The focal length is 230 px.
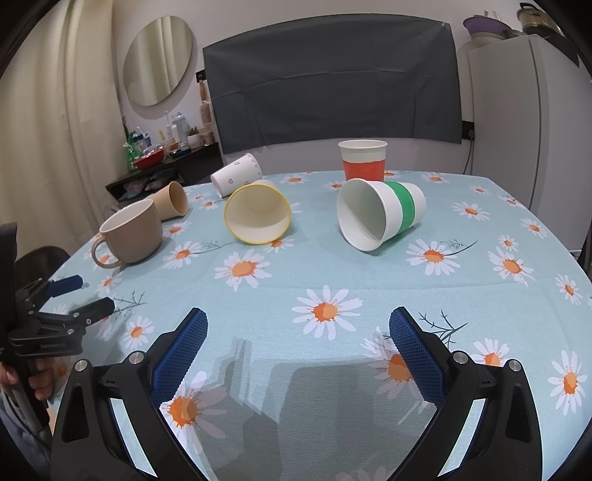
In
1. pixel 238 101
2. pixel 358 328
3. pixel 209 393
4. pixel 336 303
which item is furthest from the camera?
pixel 238 101

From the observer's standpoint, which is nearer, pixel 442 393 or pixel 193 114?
pixel 442 393

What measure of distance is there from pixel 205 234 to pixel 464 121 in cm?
110.6

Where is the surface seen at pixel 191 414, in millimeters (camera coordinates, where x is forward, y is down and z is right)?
(110, 112, -69)

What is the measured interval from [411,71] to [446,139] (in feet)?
1.106

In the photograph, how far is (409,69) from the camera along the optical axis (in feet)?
2.116

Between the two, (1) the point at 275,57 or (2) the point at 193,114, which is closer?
(1) the point at 275,57

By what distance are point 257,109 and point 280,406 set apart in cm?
108.1

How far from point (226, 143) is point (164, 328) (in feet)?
3.493

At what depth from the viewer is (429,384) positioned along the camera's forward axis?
0.206 ft

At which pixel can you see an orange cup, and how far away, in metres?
(363, 159), 0.279 metres

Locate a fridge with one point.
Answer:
[525,130]

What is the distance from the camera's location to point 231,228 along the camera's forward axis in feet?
0.866

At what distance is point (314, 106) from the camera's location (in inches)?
33.03

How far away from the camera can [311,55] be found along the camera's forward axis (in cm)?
71.1

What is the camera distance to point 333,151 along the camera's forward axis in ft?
3.097

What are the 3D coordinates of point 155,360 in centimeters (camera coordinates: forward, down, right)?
(6.5, 4.2, -5.1)

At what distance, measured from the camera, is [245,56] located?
755 millimetres

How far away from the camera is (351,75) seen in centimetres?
72.5
